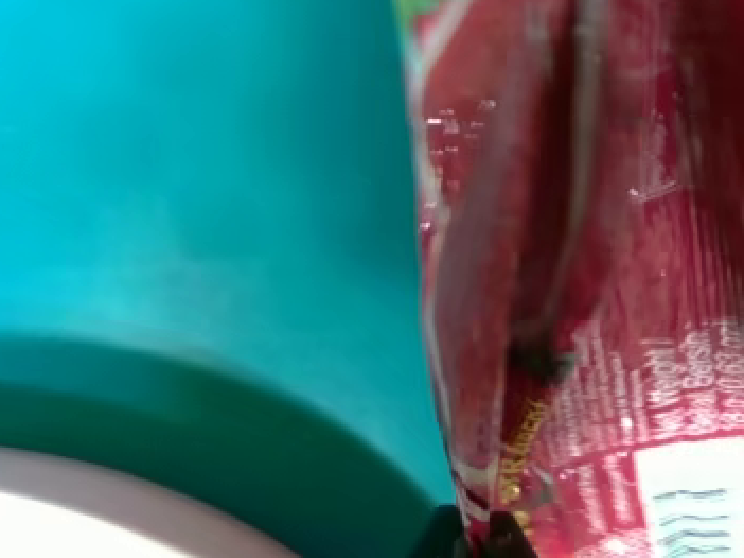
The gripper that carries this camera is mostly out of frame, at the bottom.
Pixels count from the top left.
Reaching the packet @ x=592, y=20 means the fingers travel 1.6 cm to the right, 6.5 cm up and 2.4 cm forward.
